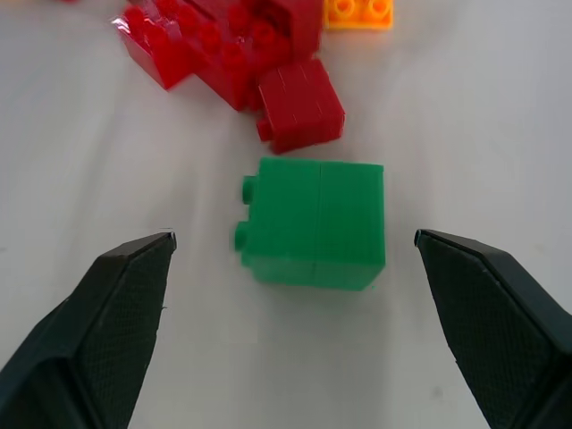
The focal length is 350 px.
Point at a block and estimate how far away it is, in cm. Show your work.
Location: (305, 115)
Opposite edges: (287, 65), (307, 146)
Size in the image = √((307 - 287)² + (146 - 65)²) = 83 px
Physical size ≈ 3.5 cm
Depth = focal length · physical size / size in the image = 350 · 3.5 / 83 = 14.8 cm
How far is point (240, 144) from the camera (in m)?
0.151
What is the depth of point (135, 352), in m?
0.074
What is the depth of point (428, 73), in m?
0.161
